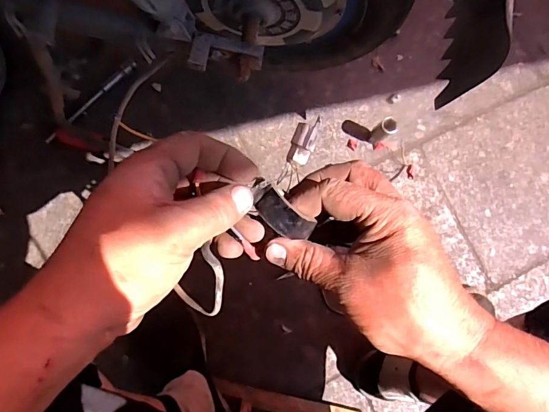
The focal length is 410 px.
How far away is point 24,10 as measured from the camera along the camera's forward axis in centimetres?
45.8

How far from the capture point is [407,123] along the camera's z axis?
77.5cm

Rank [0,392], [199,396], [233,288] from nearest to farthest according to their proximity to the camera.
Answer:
[0,392], [199,396], [233,288]

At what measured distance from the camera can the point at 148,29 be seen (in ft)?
1.49

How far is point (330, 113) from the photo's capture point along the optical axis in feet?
2.51

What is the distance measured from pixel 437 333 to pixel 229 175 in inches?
6.30

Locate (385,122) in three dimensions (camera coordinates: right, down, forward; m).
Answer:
(0.186, -0.141, 0.688)

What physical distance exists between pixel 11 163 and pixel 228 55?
17.61 inches

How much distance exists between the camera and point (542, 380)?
22.0 cm

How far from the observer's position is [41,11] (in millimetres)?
455

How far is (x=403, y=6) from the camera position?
0.49 m

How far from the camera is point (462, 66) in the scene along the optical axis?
0.49m

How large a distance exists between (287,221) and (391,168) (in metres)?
0.54

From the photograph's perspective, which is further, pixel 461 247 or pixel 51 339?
pixel 461 247

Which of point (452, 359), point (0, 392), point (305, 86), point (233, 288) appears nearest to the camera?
point (0, 392)

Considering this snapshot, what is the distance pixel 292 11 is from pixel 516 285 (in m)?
0.64

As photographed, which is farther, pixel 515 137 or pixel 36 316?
pixel 515 137

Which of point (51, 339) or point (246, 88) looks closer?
point (51, 339)

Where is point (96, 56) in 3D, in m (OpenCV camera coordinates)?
(-0.308, -0.259, 0.706)

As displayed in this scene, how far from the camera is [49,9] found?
0.45 meters

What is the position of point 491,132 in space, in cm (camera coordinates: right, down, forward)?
(42.6, -14.5, 80.2)

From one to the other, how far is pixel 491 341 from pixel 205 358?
1.680 ft

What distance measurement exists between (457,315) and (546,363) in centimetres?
5.1
